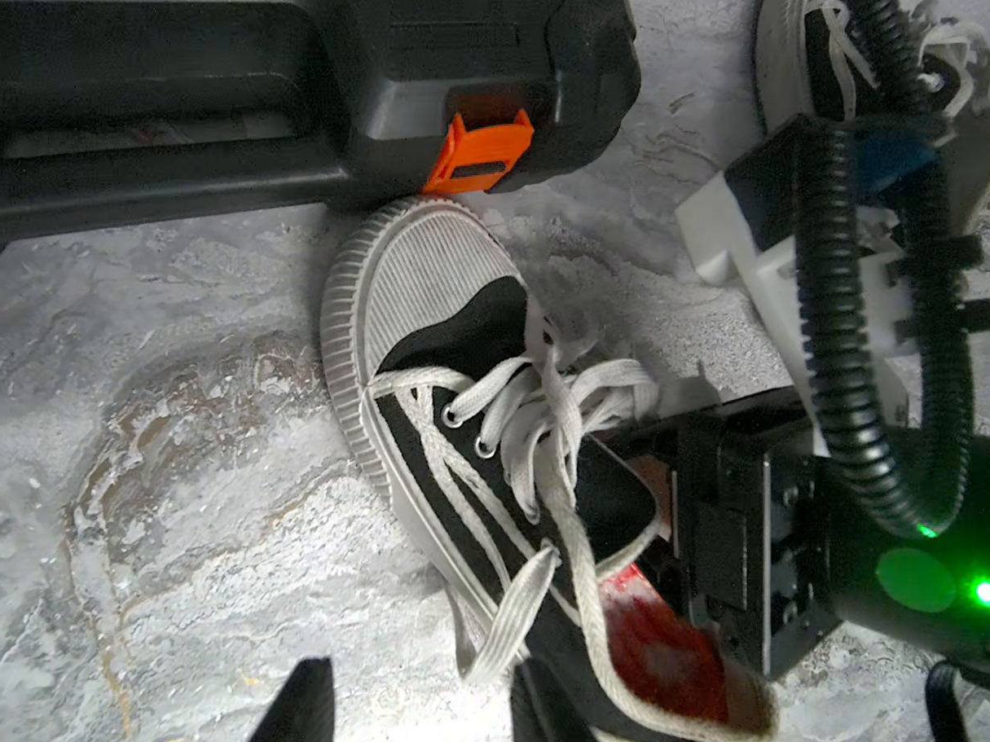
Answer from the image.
Question: Quick sanity check: is the black-and-white sneaker at (468,412) closer than 160 mm to the end effector tips?
Answer: Yes.

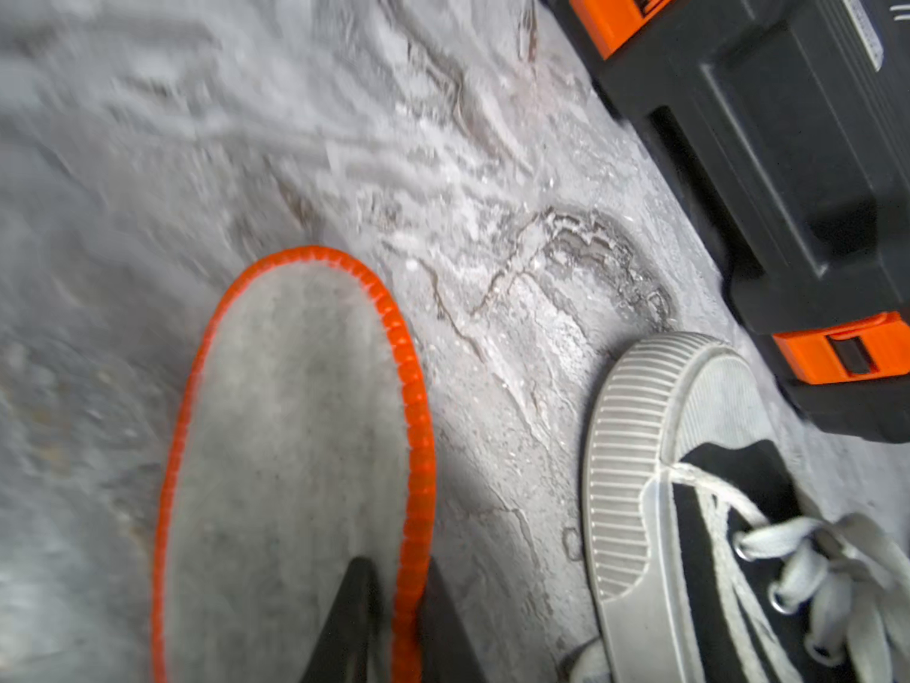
Question: Quick sanity check: is the shoe at (764,610) closer than 170 mm to the end effector tips?
Answer: Yes.

